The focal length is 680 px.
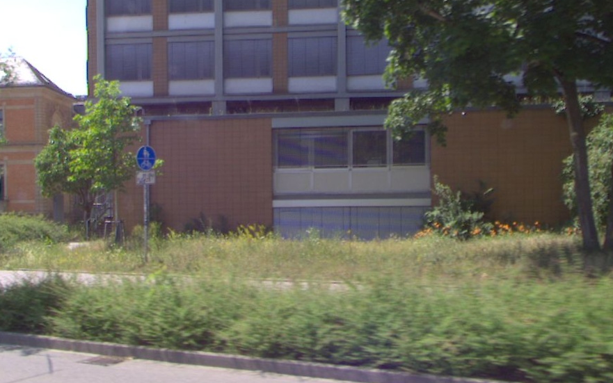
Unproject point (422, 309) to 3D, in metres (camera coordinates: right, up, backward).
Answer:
(1.18, -1.17, -7.10)

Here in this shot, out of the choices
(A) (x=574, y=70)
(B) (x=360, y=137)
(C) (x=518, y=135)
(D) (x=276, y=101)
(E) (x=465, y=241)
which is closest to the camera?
(A) (x=574, y=70)

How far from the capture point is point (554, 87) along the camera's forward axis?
13.2 metres

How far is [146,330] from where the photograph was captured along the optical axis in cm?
809

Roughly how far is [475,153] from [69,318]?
62.8ft

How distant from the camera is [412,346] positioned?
6681 millimetres

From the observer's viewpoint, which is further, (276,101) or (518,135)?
(276,101)

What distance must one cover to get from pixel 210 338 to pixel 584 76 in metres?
8.64

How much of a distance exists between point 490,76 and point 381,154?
15.7 m

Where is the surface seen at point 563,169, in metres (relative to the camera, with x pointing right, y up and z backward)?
(8.96, 0.70, -24.90)

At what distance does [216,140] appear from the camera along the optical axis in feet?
85.5

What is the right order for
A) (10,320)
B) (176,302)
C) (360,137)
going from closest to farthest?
(176,302), (10,320), (360,137)

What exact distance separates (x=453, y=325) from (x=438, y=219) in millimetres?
17452

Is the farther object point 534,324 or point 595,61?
point 595,61

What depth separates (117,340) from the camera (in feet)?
27.4

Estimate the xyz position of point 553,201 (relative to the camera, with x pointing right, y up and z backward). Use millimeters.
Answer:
(8645, -358, -24924)

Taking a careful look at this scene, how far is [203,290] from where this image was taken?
9.09 metres

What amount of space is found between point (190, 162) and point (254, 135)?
8.65 feet

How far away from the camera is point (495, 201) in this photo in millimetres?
25095

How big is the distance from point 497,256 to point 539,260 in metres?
2.63

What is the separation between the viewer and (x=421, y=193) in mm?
25571

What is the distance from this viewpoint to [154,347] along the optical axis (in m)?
7.86

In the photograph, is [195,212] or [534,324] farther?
[195,212]
